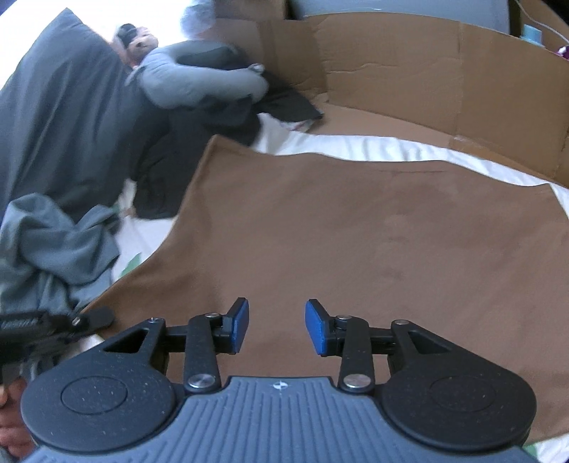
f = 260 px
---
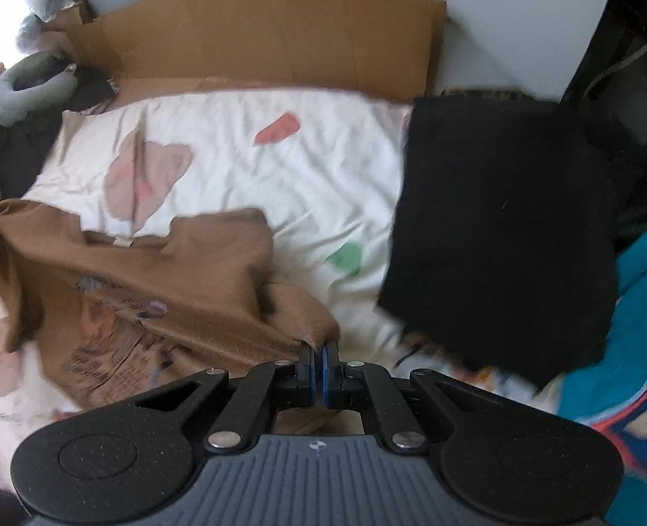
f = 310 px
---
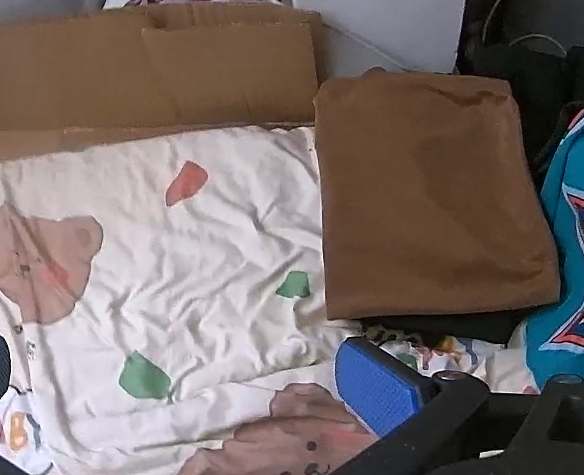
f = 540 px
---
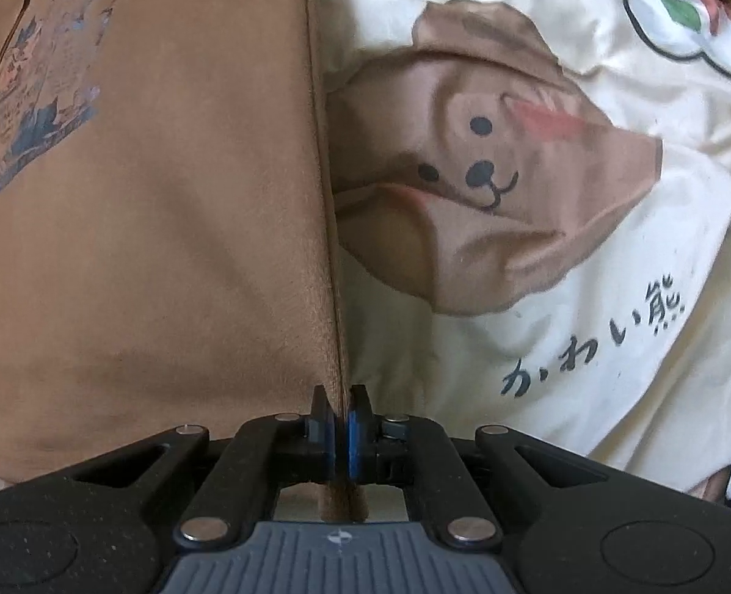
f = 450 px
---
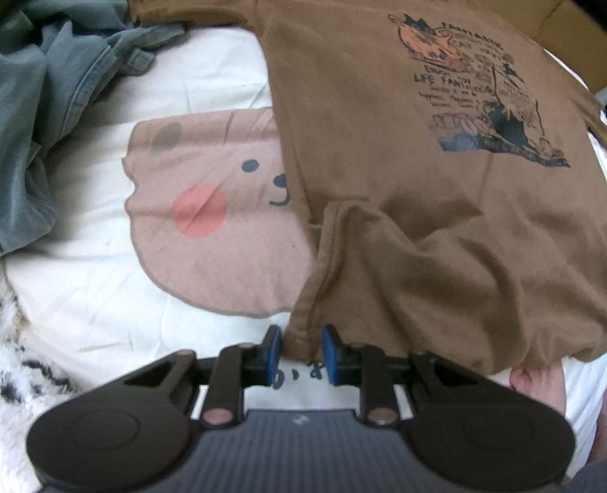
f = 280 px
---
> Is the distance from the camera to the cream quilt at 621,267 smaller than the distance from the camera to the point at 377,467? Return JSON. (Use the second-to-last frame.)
{"result": false}
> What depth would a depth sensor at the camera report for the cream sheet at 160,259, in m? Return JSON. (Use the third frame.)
{"result_m": 0.708}
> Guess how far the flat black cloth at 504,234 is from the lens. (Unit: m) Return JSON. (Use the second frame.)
{"result_m": 0.262}
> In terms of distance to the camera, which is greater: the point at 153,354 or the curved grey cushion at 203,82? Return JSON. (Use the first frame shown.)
{"result": "curved grey cushion at 203,82"}
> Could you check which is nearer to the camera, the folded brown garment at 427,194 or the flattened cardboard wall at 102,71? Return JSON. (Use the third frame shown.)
{"result": "folded brown garment"}
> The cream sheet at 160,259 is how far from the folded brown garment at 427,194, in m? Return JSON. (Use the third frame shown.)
{"result_m": 0.355}
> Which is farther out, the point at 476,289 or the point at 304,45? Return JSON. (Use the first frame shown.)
{"result": "point at 304,45"}
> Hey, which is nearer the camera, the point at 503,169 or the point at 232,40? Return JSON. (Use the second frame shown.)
{"result": "point at 503,169"}
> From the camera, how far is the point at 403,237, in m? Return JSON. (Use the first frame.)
{"result_m": 0.266}
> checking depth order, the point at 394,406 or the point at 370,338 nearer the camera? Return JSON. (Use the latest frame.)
{"result": "point at 394,406"}
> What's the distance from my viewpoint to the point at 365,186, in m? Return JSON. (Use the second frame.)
{"result_m": 0.387}
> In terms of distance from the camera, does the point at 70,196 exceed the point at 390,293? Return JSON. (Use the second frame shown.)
{"result": true}
